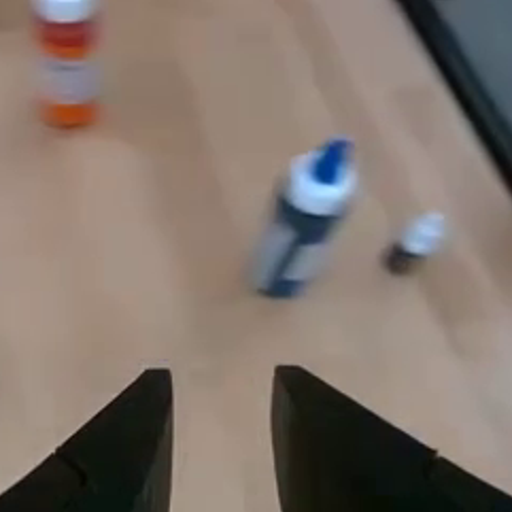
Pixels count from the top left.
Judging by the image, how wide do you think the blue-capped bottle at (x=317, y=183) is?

Approx. 3.1 cm

